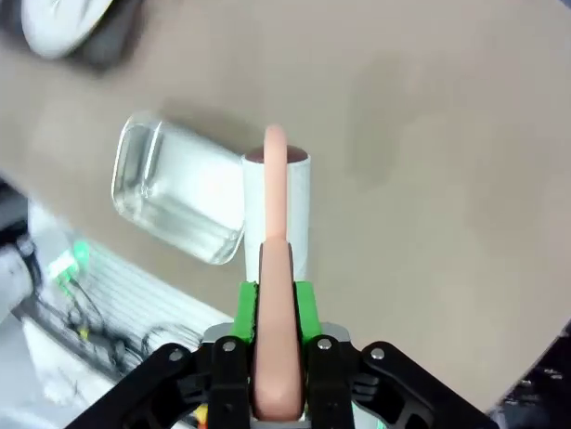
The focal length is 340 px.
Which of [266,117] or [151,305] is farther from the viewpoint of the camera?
[151,305]

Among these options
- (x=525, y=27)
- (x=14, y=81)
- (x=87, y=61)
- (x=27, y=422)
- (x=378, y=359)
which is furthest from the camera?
(x=27, y=422)

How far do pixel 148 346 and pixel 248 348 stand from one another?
80.3 centimetres

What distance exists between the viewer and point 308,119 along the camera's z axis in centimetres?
37.0

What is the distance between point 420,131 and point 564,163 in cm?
20.3

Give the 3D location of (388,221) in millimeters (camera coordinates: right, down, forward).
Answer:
(123, 8, 388)

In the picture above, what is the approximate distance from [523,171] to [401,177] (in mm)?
156

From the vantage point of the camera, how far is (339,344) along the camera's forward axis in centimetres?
10.8

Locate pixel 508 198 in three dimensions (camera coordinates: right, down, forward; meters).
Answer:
(0.269, -0.020, 0.343)

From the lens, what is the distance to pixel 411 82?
1.083 ft

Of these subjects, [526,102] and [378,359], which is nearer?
[378,359]

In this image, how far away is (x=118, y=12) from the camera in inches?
14.26

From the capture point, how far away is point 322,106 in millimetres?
361

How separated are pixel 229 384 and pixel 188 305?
0.66m

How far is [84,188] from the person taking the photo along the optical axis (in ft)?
1.57

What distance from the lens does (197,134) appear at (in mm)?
404

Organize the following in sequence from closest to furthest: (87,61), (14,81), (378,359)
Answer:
(378,359) → (87,61) → (14,81)

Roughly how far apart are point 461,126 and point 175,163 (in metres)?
0.35

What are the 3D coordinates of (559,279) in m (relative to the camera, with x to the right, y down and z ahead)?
(0.387, 0.090, 0.354)

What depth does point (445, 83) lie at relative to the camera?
12.65 inches

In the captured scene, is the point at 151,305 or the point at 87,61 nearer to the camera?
the point at 87,61

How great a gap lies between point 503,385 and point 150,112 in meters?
0.69

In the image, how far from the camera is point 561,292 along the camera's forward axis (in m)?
0.36
